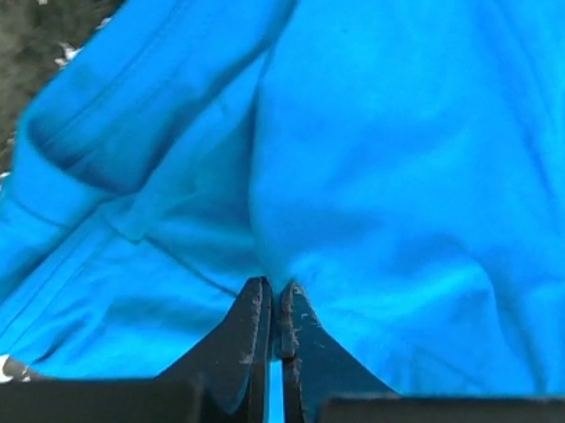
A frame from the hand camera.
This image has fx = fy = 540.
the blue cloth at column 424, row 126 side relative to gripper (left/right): right
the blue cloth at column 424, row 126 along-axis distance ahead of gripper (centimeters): 7.2
